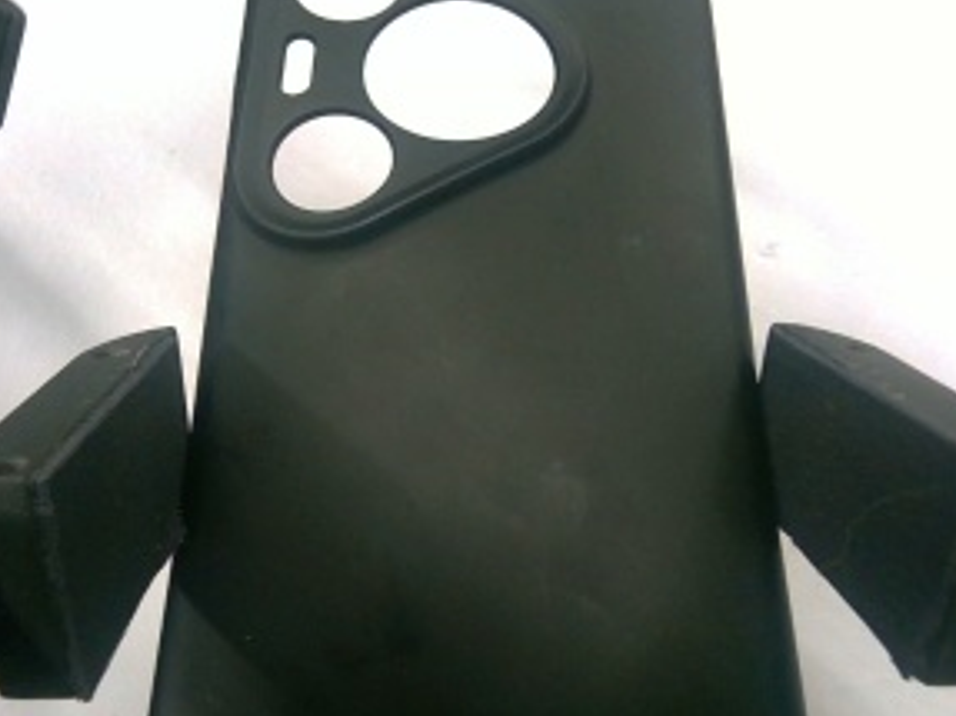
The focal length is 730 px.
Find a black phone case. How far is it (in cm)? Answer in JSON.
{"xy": [481, 594], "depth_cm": 8.8}
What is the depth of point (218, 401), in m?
0.10
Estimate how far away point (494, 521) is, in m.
0.09
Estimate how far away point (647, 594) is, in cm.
8.7
